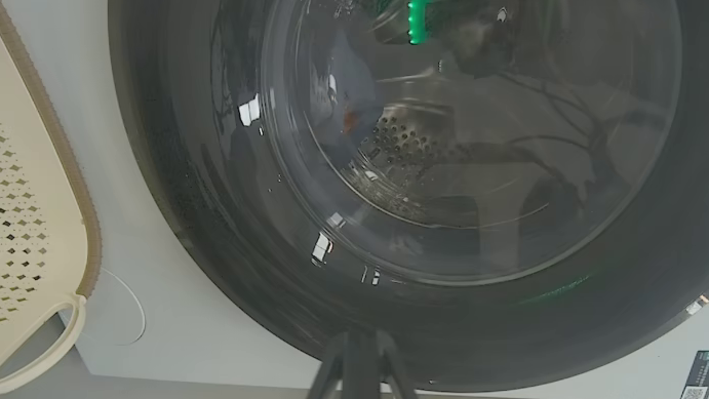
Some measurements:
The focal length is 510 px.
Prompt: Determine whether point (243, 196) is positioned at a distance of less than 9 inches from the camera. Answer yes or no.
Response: no

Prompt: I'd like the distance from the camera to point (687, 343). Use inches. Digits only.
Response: 15.9

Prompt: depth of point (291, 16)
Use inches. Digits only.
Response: 15.0

